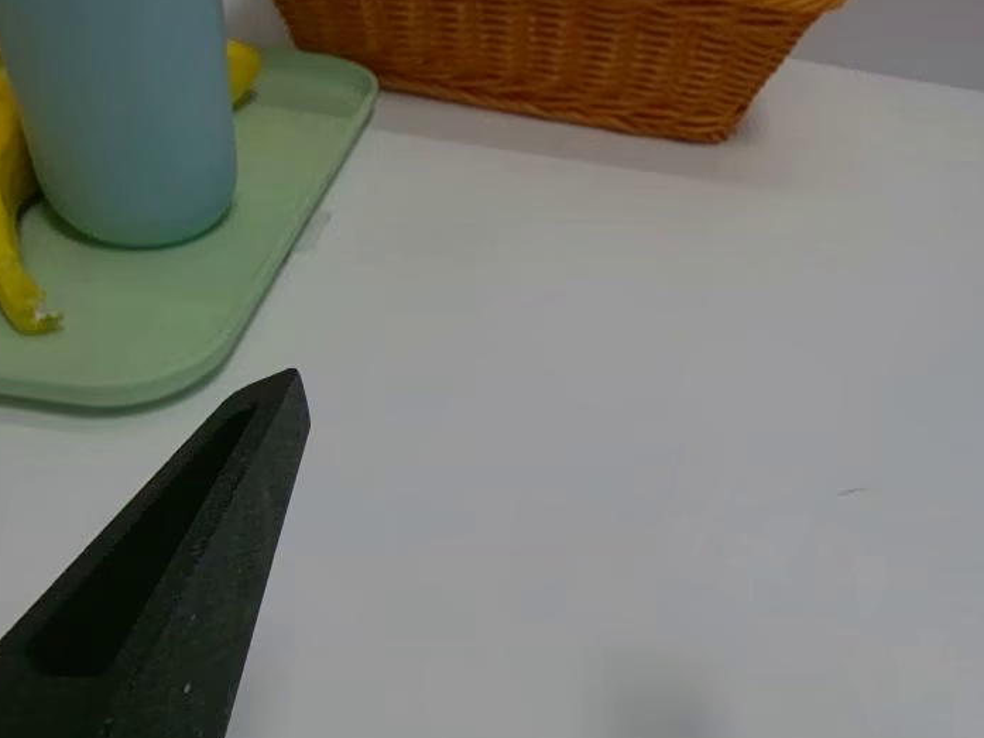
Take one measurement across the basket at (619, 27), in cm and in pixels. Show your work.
Actual span ≈ 24.4 cm
Edges: (291, 33), (802, 33)
Span in the image = 802 − 291 = 511 px
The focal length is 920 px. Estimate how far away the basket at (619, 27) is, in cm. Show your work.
Depth = focal length × actual span / span in the image = 920 × 24.4 / 511 = 43.9 cm
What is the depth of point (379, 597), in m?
0.231
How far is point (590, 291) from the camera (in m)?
0.350
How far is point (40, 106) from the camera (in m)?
0.287
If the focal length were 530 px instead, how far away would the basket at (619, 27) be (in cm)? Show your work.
Depth = focal length × actual span / span in the image = 530 × 24.4 / 511 = 25.3 cm
